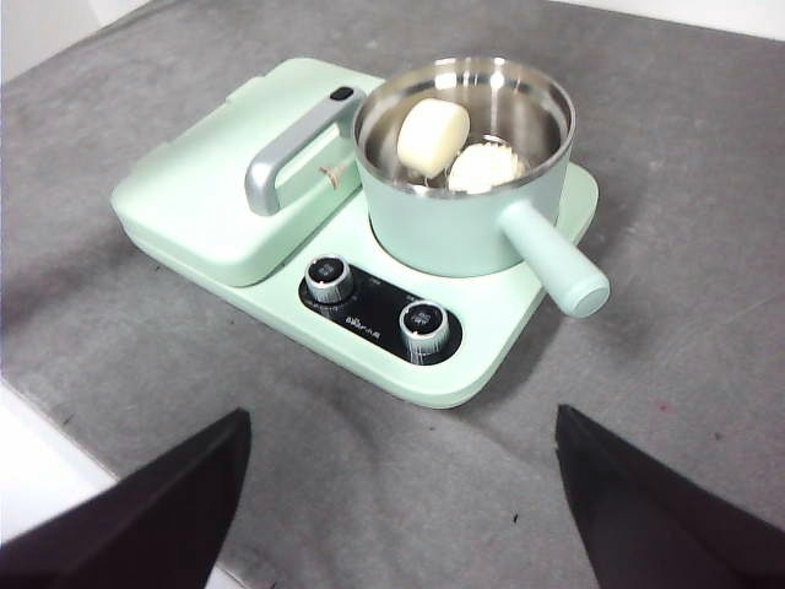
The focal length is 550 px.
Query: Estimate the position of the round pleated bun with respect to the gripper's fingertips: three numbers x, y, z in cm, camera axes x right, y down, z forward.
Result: (6.1, -12.3, 29.0)
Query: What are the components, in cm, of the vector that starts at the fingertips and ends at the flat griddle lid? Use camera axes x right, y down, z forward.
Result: (-15.5, -10.6, 32.0)
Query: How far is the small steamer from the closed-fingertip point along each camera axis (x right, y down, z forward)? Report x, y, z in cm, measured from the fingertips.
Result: (3.8, -7.3, 24.4)
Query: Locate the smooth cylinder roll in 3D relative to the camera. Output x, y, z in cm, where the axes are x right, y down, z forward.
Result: (2.3, -11.8, 41.6)
